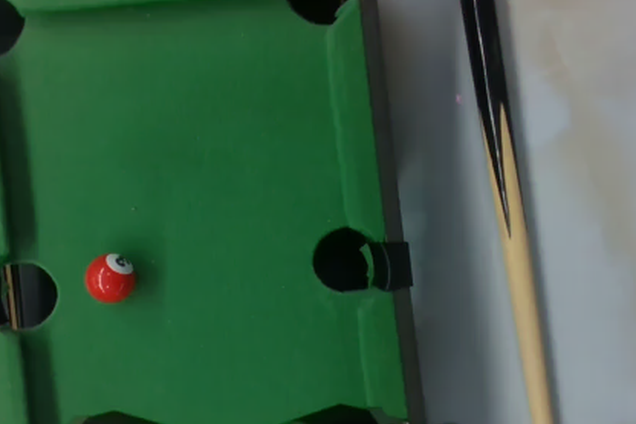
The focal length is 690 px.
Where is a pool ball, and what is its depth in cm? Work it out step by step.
Position in the image: (110, 279)
Edge pixels: (110, 254), (110, 302)
Apparent span = 302 - 254 = 48 px
Physical span ~ 2.4 cm
Distance from the camera = focal length * physical span / apparent span = 690 * 2.4 / 48 = 34.5 cm
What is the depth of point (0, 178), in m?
0.355
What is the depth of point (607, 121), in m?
0.426
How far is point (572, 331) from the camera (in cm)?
42.6
